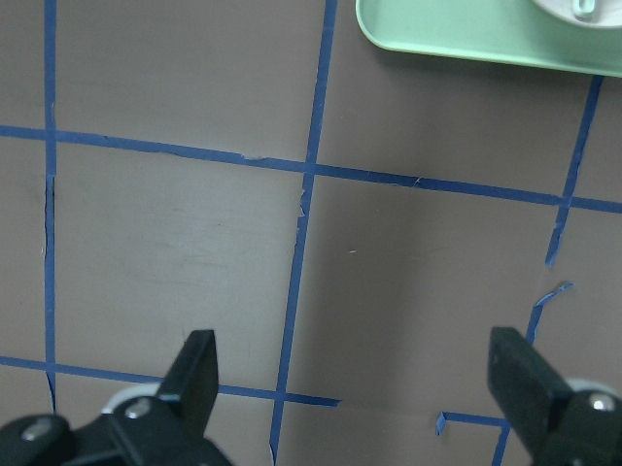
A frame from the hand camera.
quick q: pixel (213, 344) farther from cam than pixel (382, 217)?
No.
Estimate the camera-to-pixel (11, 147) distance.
417 mm.
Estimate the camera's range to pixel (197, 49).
396 mm.
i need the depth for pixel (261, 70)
399 mm.
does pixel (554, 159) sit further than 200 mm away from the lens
Yes.
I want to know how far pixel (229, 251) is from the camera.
437 mm.
